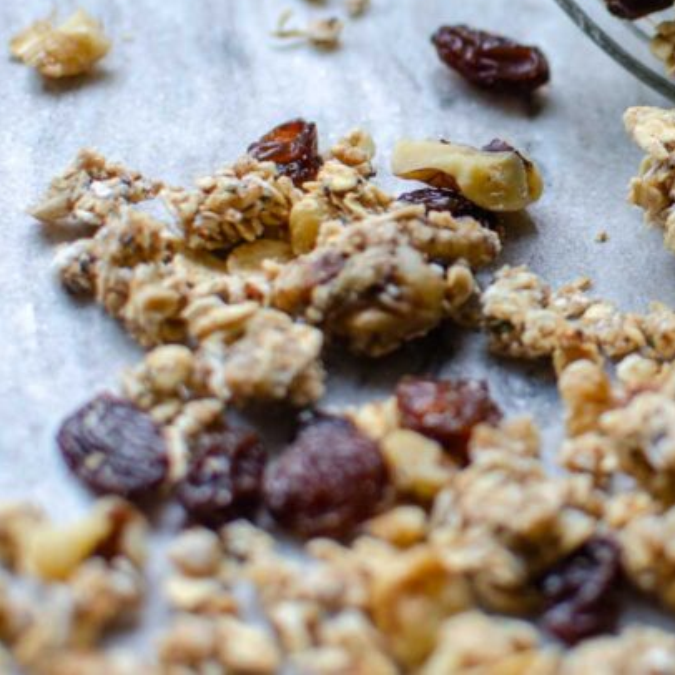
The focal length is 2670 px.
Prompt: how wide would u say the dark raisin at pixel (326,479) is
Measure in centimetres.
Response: About 1.0 cm

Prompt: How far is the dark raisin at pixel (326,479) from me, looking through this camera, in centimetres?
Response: About 26.1 cm

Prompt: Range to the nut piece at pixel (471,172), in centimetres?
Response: About 29.5 cm

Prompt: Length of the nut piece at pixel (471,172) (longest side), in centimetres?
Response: About 1.7 cm

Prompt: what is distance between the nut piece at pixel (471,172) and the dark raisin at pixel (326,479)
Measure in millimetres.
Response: About 47 mm

